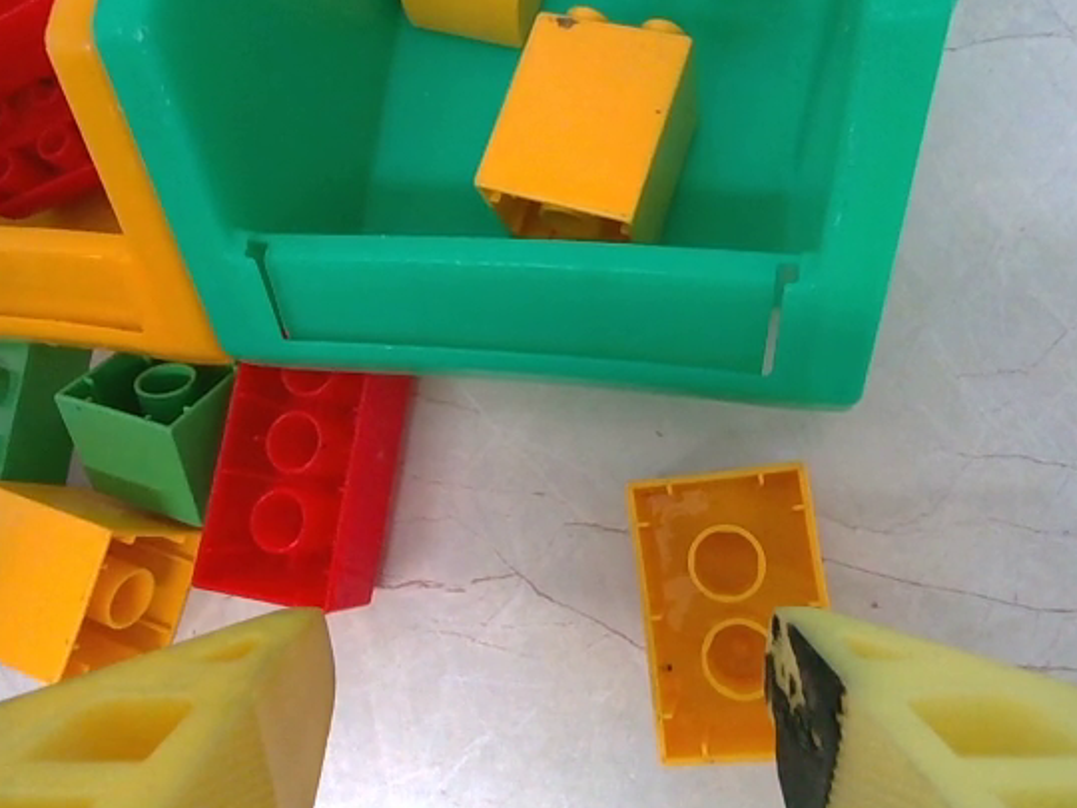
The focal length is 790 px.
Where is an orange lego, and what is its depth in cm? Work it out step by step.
Location: (715, 601)
Opposite edges: (718, 473), (754, 762)
Apparent span = √((754 - 718)² + (762 - 473)²) = 291 px
Physical span ≈ 4.7 cm
Distance = focal length × physical span / apparent span = 790 × 4.7 / 291 = 12.8 cm
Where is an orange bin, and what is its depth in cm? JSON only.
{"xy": [6, 272], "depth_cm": 16.3}
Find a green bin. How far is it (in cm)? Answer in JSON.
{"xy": [507, 300], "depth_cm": 13.6}
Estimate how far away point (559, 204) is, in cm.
14.5
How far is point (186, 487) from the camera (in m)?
0.166
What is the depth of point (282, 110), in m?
0.152
